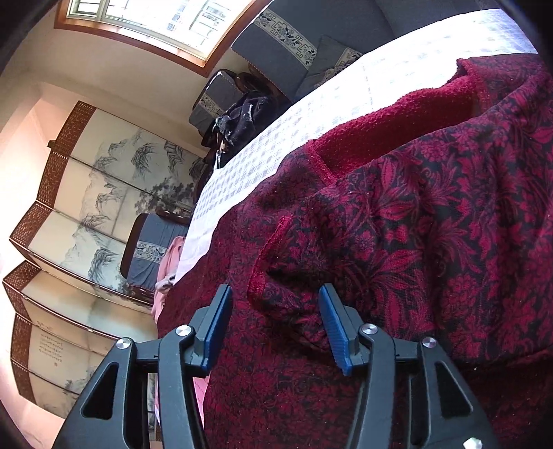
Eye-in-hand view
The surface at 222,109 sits 1.219 m from the camera.
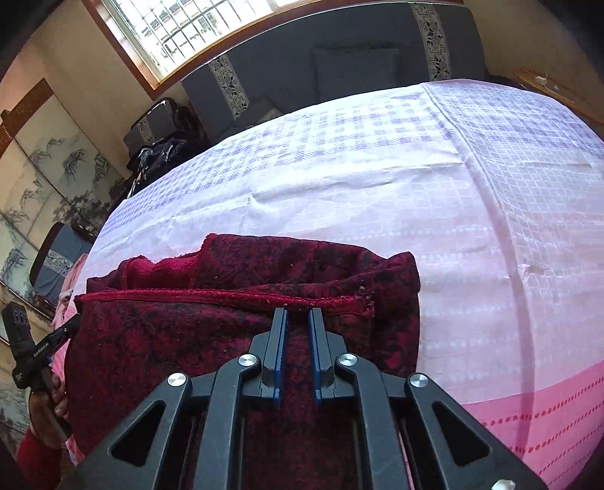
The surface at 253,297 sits 0.133 m from the camera.
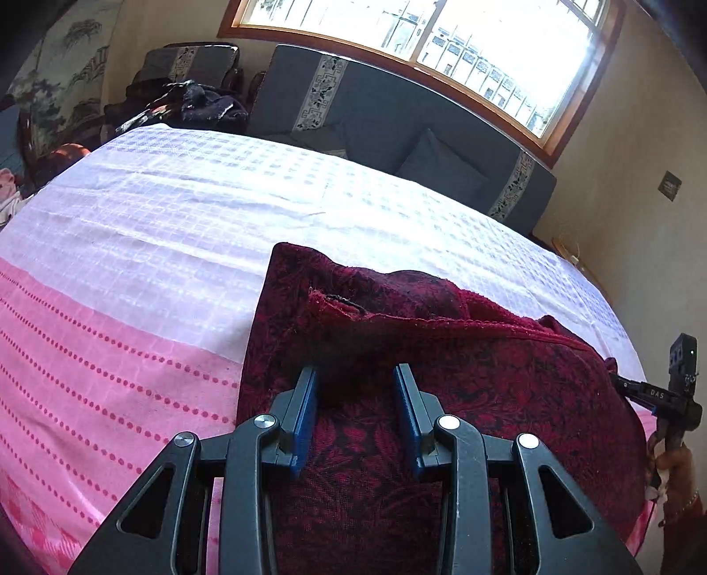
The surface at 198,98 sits 0.541 m from the camera.
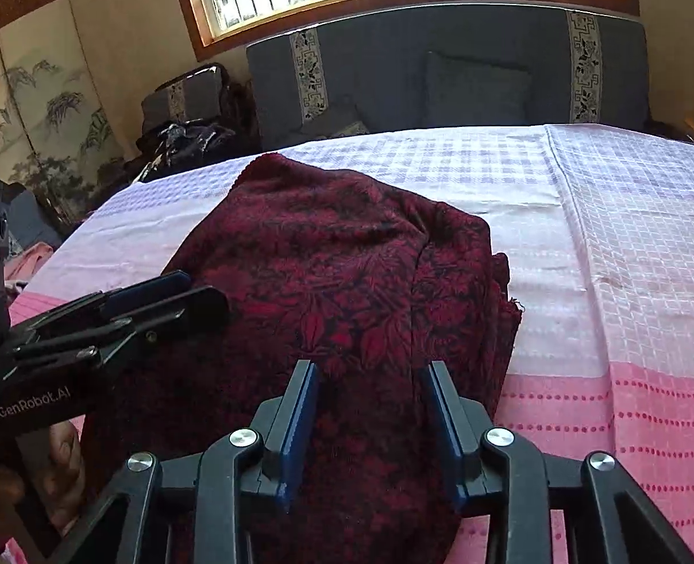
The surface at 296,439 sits 0.078 m from the camera.
